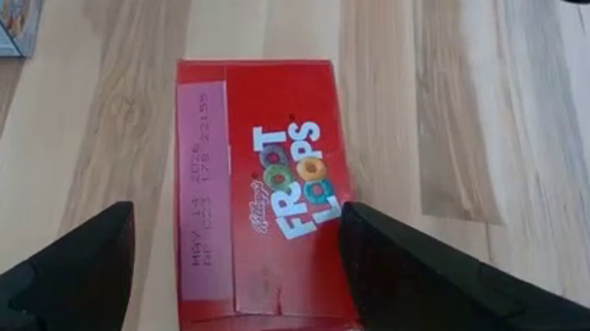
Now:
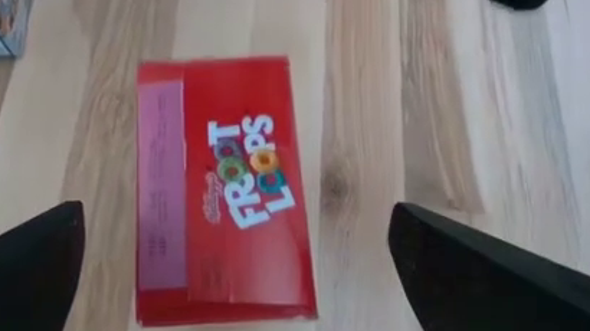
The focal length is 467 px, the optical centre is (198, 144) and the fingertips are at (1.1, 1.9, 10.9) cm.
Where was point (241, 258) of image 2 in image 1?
[289, 270]
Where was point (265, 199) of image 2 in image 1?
[312, 209]
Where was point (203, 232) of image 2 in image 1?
[250, 241]
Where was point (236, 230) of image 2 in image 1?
[284, 241]
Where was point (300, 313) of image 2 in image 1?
[351, 327]
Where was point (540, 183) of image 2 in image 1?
[558, 194]
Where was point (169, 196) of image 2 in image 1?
[213, 202]
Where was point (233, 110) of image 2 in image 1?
[279, 114]
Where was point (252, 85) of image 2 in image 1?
[297, 90]
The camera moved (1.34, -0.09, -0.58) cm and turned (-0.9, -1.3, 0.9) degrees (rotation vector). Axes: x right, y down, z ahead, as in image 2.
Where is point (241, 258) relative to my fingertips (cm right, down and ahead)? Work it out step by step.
Same point in image 1: (289, 270)
Lens distortion: small
Corrected for the turn = (289, 270) rotated by (0.9, 1.3, -0.9) degrees = (302, 261)
Parallax in x = 302 - 241 = 61 px
Pixels from centre = 302 - 198 = 104 px
Depth = (focal length × move right - pixels from centre × move ahead) / parallax = (467 × 1.34 - 104 × (-0.58)) / 61 = (625.78 - (-60.32)) / 61 = 686.1 / 61 = 11.2 cm
Right of the camera = (x - centre x) × depth / focal length = (241 - 198) × 11.2 / 467 = 1.0 cm
Down from the camera = (y - centre y) × depth / focal length = (258 - 144) × 11.2 / 467 = 2.7 cm
From the fingertips = (right, down, depth) - fingertips = (1.0, 2.7, 11.2) - (1.1, 1.9, 10.9) = (-0.1, 0.8, 0.3) cm
Would the fingertips close on that exact spot? yes
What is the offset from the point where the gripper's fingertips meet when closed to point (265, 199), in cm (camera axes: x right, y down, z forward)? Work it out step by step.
Same point in image 1: (312, 209)
Lens distortion: small
Corrected for the turn = (312, 209) rotated by (0.9, 1.3, -0.9) degrees = (324, 200)
Parallax in x = 324 - 265 = 59 px
Pixels from centre = 324 - 198 = 126 px
Depth = (focal length × move right - pixels from centre × move ahead) / parallax = (467 × 1.34 - 126 × (-0.58)) / 59 = (625.78 - (-73.08)) / 59 = 698.86 / 59 = 11.8 cm
Right of the camera = (x - centre x) × depth / focal length = (265 - 198) × 11.8 / 467 = 1.7 cm
Down from the camera = (y - centre y) × depth / focal length = (199 - 144) × 11.8 / 467 = 1.4 cm
From the fingertips = (right, down, depth) - fingertips = (1.7, 1.4, 11.8) - (1.1, 1.9, 10.9) = (0.6, -0.5, 0.9) cm
Would the fingertips close on that exact spot? maybe
